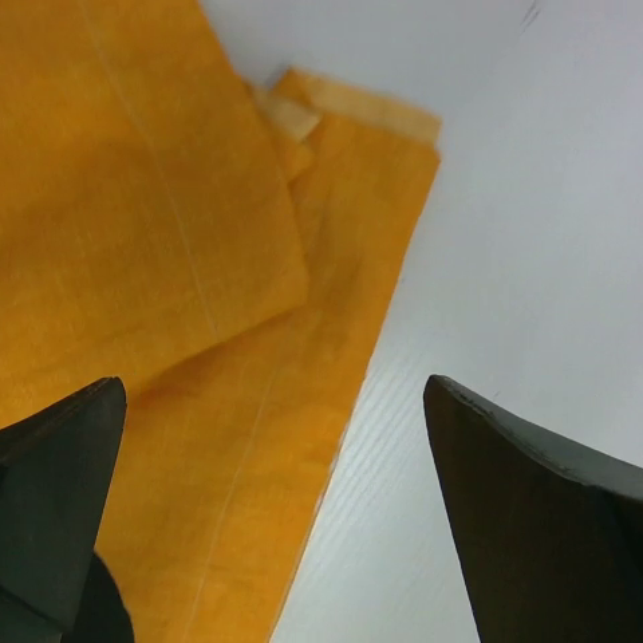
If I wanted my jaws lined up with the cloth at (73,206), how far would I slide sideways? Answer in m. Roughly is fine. I'd say 0.09 metres to the left.
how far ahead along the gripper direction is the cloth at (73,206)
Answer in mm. That'd be 108 millimetres.
